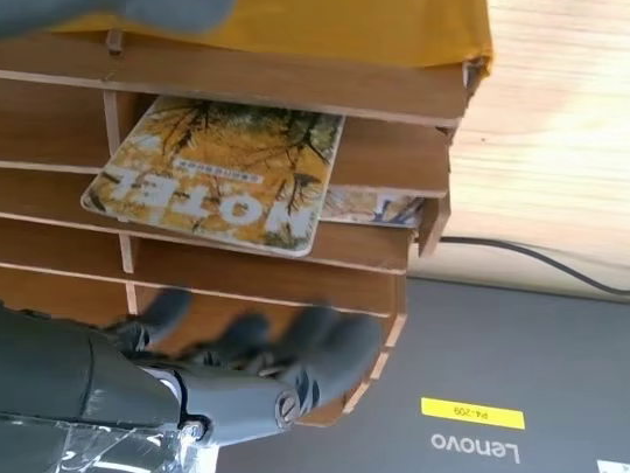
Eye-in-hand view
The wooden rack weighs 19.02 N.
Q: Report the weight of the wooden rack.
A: The wooden rack weighs 19.02 N.
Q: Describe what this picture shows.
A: A dark robotic hand is in front of a wooden shelf rack with a tree-patterned booklet sticking out of one slot, beside a grey Lenovo device on a light wooden surface.
Q: how far away is the spot at 243,80 from the camera in this shot
I need it in mm. Number only.
A: 140
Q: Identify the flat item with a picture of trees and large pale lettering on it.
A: It is a notebook or booklet with an autumn-tree cover.
Q: What's the z-distance of the surface at 272,78 from the camera (mm)? Number only.
A: 140
Q: Give an estimate of the distance between the spot at 243,80 and the surface at 103,54. I need it in mm. Number only.
A: 42
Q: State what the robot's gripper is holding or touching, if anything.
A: Nothing that can be seen.
